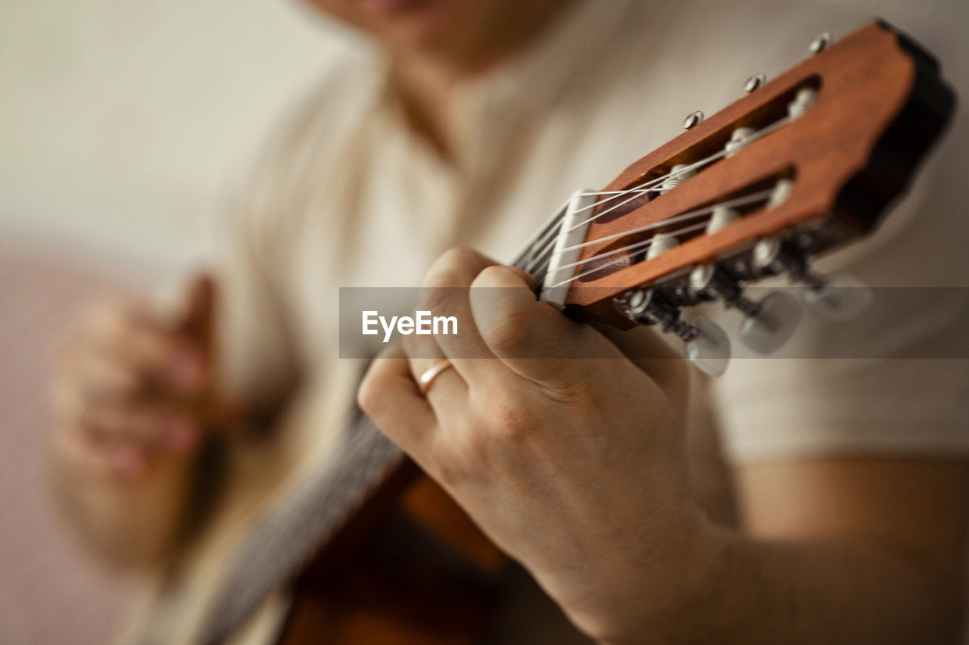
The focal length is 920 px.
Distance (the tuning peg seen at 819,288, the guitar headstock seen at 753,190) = 0.05 metres
